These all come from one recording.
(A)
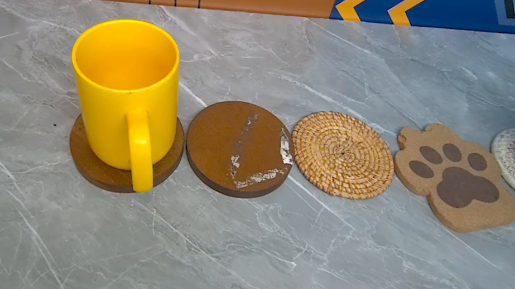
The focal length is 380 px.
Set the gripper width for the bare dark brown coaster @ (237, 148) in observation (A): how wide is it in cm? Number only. 10.5
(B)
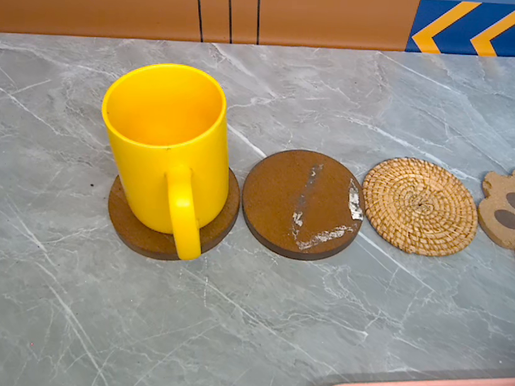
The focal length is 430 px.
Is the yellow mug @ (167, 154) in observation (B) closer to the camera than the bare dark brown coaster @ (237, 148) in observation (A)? Yes
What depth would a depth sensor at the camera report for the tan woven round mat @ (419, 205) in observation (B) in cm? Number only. 39.0
